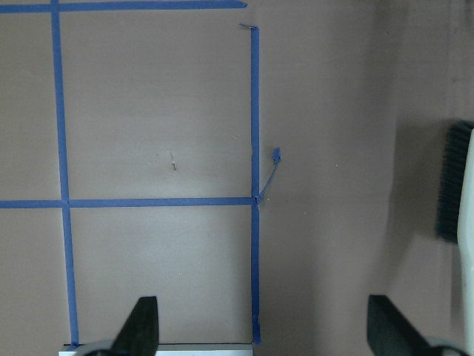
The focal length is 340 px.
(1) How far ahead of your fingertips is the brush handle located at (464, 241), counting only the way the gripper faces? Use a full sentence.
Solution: The approach depth from the fingertips to the brush handle located at (464, 241) is about 22.4 cm.
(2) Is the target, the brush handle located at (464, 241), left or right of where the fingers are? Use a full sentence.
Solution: The brush handle located at (464, 241) lies to the gripper's right.
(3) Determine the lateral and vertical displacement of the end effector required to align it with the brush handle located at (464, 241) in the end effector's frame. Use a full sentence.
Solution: In the gripper frame, pointing the fingers straight at the brush handle located at (464, 241) calls for a shift of 24.0 cm to the right and 3.7 cm down.
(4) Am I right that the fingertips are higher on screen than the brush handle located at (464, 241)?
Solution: No.
